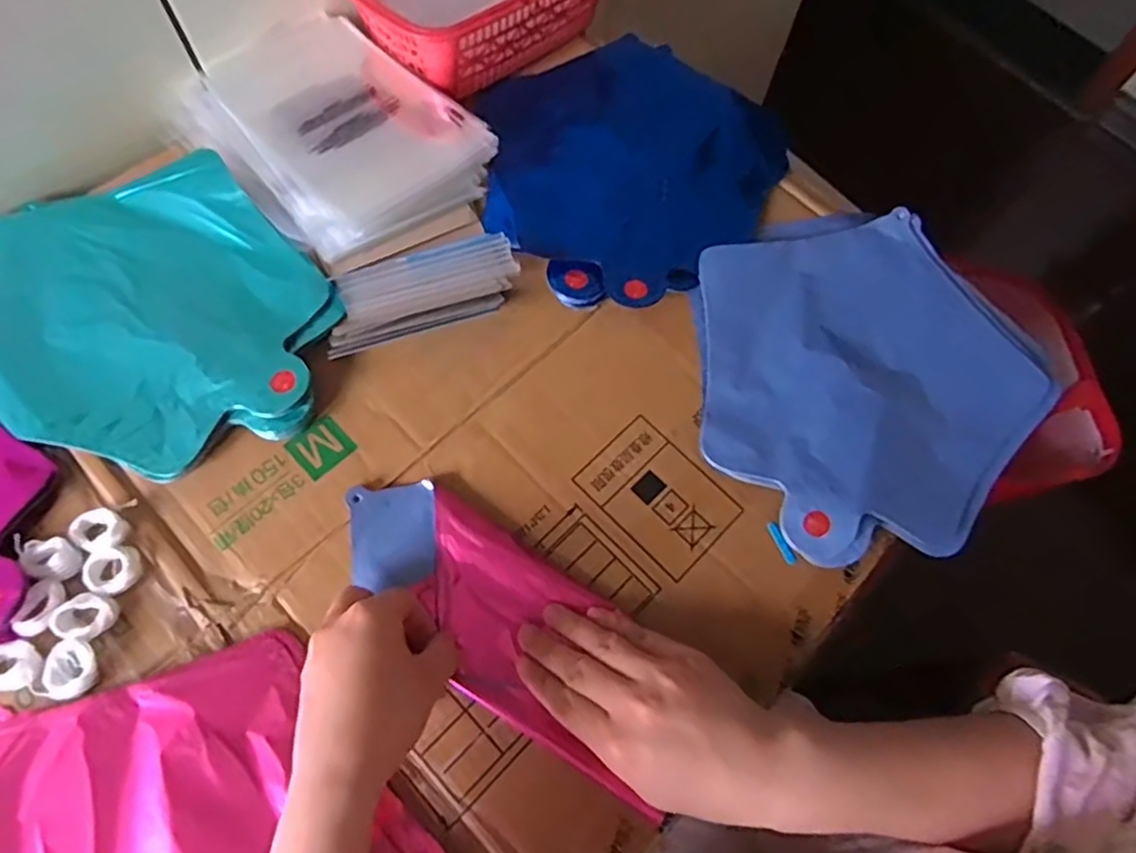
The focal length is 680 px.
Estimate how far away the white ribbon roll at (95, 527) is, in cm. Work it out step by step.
Edges: (69, 539), (126, 520)
Physical size: about 3.4 cm
Size in the image = sqrt((126 - 69)^2 + (539 - 520)^2) = 60 px
Distance from the camera = focal length * physical size / size in the image = 680 * 3.4 / 60 = 38.5 cm
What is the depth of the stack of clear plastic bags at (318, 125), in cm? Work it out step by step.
Edges: (230, 54), (443, 213)
Physical size: about 20.0 cm
Size in the image = sqrt((443 - 230)^2 + (213 - 54)^2) = 266 px
Distance from the camera = focal length * physical size / size in the image = 680 * 20.0 / 266 = 51.1 cm
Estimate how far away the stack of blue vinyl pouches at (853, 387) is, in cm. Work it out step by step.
Edges: (702, 387), (1060, 387)
Physical size: about 24.0 cm
Size in the image = 1060 - 702 = 358 px
Distance from the camera = focal length * physical size / size in the image = 680 * 24.0 / 358 = 45.6 cm
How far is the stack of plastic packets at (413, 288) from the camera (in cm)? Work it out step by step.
Edges: (332, 330), (520, 271)
Physical size: about 13.2 cm
Size in the image = sqrt((520 - 332)^2 + (330 - 271)^2) = 197 px
Distance from the camera = focal length * physical size / size in the image = 680 * 13.2 / 197 = 45.6 cm
